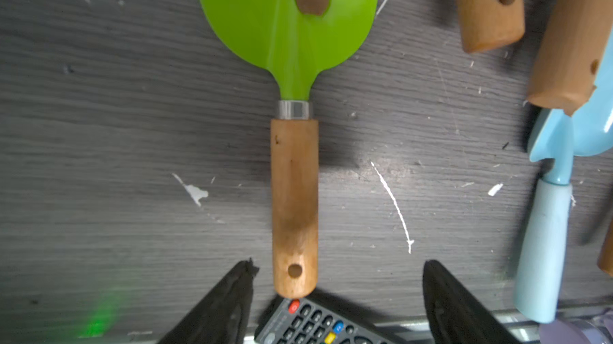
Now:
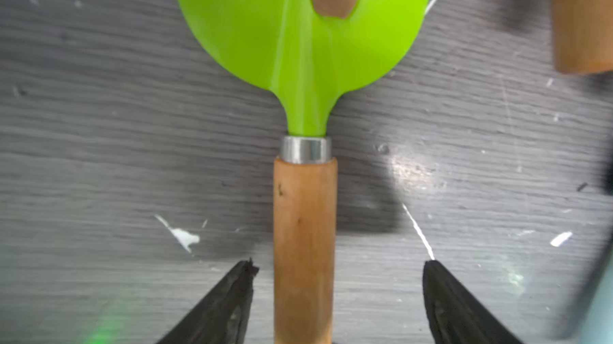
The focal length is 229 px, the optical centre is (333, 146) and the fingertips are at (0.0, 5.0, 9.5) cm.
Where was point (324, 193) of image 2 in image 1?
[309, 141]
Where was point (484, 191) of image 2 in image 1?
[432, 149]
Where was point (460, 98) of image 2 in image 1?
[408, 75]
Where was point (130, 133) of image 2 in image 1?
[155, 103]
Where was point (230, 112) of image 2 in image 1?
[235, 87]
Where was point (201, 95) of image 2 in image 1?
[213, 73]
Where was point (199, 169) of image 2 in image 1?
[209, 133]
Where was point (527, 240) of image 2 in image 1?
[469, 191]
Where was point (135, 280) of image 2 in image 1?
[152, 233]
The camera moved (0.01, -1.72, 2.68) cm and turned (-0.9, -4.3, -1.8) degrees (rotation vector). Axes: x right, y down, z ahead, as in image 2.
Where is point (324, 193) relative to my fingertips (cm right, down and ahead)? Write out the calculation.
Same point in image 1: (309, 141)
Lens distortion: small
With the camera's turn undone = (309, 141) rotated by (0.9, 4.3, 1.8) degrees = (326, 137)
Shift in y = 137 − 193 = -56 px
Pixels from centre = 137 − 146 = -9 px
Depth = (focal length × move down − pixels from centre × move ahead) ÷ shift = (229 × (-1.72) − (-9) × 2.68) ÷ (-56) = (-393.88 − (-24.12)) ÷ (-56) = -369.76 ÷ (-56) = 6.6 cm
Right of the camera = (x − centre x) × depth ÷ focal length = (324 − 333) × 6.6 ÷ 229 = -0.3 cm
Down from the camera = (y − centre y) × depth ÷ focal length = (193 − 146) × 6.6 ÷ 229 = 1.4 cm
From the fingertips = (right, down, depth) − fingertips = (-0.3, 1.4, 6.6) − (0.0, 5.0, 9.5) = (-0.3, -3.6, -2.9) cm
Between the fingers? no
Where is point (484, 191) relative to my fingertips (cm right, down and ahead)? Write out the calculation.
Same point in image 1: (432, 149)
Lens distortion: small
With the camera's turn undone = (432, 149) rotated by (0.9, 4.3, 1.8) degrees = (453, 149)
Shift in y = 149 − 191 = -42 px
Pixels from centre = 149 − 146 = 3 px
Depth = (focal length × move down − pixels from centre × move ahead) ÷ shift = (229 × (-1.72) − 3 × 2.68) ÷ (-42) = (-393.88 − 8.04) ÷ (-42) = -401.92 ÷ (-42) = 9.6 cm
Right of the camera ≈ 6.3 cm
Down from the camera ≈ 1.7 cm
From the fingertips = (right, down, depth) − fingertips = (6.3, 1.7, 9.6) − (0.0, 5.0, 9.5) = (6.3, -3.3, 0.1) cm
Between the fingers? no
